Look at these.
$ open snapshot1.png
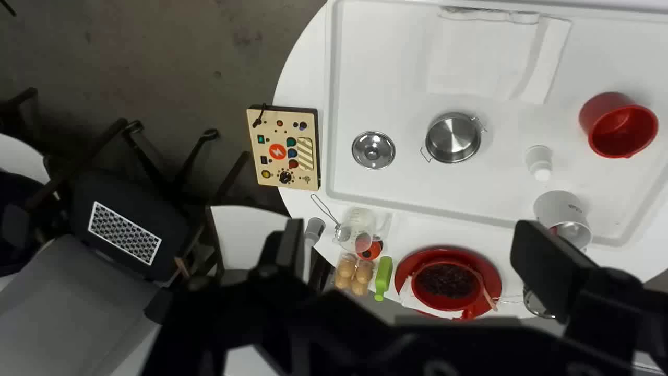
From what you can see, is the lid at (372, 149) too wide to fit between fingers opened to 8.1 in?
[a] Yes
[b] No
[b] No
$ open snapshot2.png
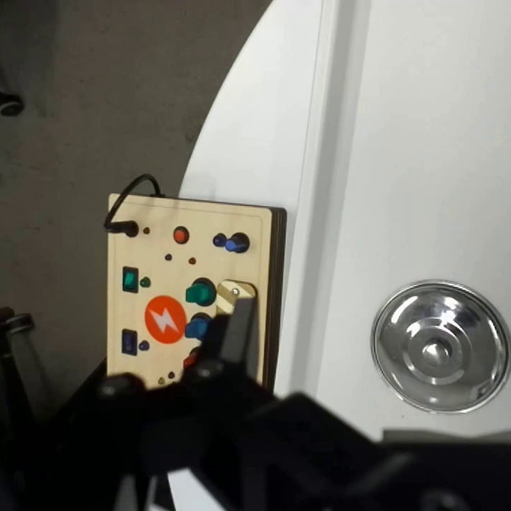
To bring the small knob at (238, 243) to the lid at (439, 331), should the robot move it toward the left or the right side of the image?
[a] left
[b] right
[b] right
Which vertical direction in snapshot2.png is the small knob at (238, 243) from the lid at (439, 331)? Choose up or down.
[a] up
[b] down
[a] up
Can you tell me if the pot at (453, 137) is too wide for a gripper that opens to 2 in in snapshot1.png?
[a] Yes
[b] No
[a] Yes
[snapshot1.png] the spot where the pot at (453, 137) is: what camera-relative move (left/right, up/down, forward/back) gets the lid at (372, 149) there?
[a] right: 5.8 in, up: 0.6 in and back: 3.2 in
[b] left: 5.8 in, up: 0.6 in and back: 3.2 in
[a] right: 5.8 in, up: 0.6 in and back: 3.2 in
